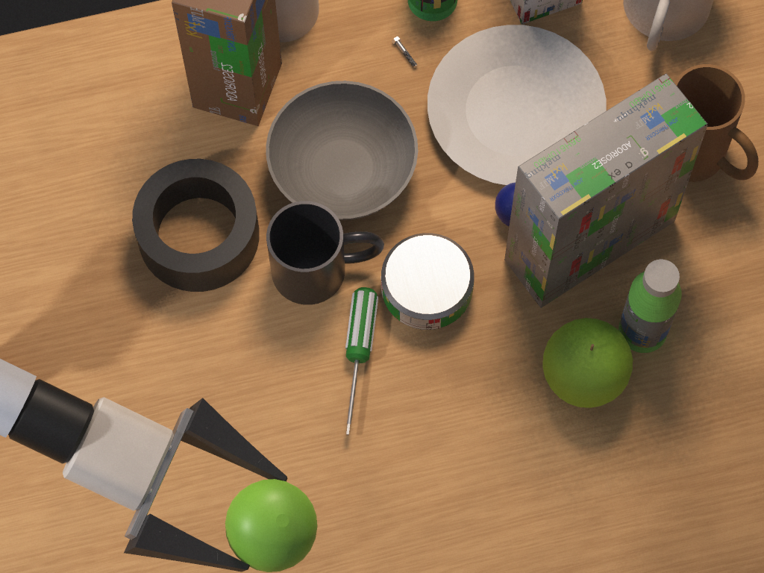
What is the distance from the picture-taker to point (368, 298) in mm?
1836

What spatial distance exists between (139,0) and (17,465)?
1.246 meters

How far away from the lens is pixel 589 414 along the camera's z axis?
71.57 inches

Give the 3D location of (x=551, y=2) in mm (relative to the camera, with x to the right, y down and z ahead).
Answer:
(164, -274, 1942)

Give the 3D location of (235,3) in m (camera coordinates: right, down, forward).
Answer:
(-0.127, -0.244, 1.737)

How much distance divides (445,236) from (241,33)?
269 millimetres

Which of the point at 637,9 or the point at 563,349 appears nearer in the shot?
the point at 563,349

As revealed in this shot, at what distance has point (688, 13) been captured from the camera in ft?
6.257

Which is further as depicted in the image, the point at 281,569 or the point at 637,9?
the point at 637,9

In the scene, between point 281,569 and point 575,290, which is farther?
point 575,290

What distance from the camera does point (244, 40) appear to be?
176.2cm

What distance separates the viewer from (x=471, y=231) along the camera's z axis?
74.12 inches

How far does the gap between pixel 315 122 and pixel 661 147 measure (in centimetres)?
37.6

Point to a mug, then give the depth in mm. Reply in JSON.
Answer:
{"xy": [312, 251], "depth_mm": 1871}

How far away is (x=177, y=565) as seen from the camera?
5.803ft

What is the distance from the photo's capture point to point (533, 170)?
1674 mm

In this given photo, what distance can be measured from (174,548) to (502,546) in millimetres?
445

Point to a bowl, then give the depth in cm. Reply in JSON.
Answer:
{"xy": [342, 148], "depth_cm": 190.9}

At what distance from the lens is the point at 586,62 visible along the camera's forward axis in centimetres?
192.7
